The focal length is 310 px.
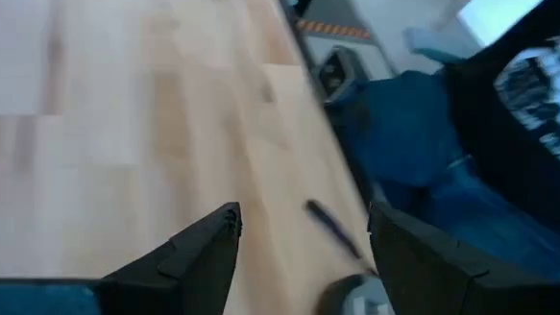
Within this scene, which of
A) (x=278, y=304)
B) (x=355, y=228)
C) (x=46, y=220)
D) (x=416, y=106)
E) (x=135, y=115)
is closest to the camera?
(x=46, y=220)

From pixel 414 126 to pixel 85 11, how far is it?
0.608 metres

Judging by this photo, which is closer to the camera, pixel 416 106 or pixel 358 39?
pixel 416 106

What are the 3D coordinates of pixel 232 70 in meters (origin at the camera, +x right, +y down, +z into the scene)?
(-0.046, -0.085, 0.306)

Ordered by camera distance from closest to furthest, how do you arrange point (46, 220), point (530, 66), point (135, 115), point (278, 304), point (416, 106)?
point (46, 220), point (278, 304), point (135, 115), point (530, 66), point (416, 106)

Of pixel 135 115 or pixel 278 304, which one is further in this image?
pixel 135 115

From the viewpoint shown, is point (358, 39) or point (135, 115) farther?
point (358, 39)

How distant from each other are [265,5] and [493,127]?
0.479 metres

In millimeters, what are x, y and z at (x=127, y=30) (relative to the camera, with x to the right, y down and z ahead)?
(-137, -114, 279)

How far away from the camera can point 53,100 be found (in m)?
0.218

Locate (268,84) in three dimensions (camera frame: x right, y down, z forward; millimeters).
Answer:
(-12, -73, 316)

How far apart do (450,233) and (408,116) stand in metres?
0.255

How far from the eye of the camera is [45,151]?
199 mm

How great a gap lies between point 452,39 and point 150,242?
38.77 inches

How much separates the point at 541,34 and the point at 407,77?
0.912 feet

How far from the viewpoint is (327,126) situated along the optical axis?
0.318 metres

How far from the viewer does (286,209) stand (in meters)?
0.249

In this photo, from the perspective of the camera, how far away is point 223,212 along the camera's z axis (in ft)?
0.306

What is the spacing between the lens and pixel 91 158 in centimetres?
20.8

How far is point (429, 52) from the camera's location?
2.730 feet

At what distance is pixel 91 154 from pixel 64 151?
0.051ft

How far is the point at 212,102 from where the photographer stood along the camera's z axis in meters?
0.275

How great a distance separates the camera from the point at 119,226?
0.636 feet
